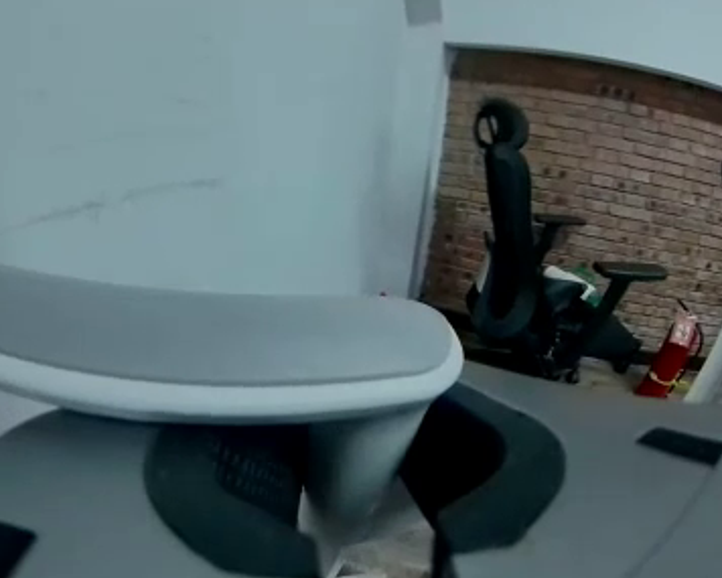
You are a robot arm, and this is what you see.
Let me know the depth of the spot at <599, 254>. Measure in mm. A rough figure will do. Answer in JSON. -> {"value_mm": 1303}
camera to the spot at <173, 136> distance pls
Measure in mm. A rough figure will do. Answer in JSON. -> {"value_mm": 310}
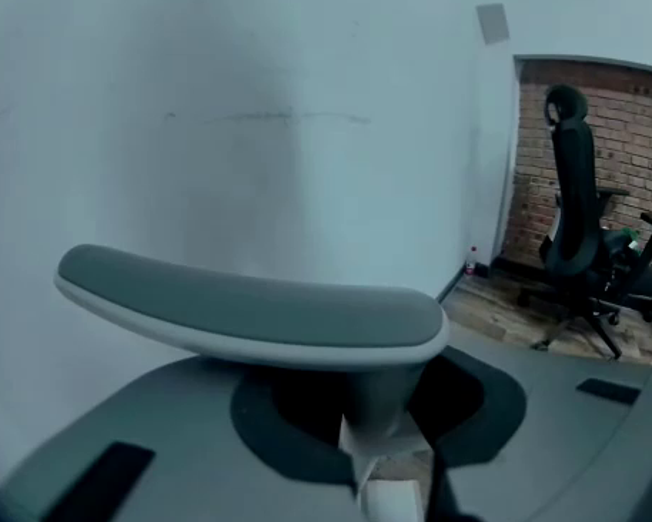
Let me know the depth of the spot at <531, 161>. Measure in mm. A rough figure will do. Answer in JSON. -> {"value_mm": 841}
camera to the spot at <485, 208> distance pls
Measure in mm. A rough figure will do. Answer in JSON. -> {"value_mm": 1046}
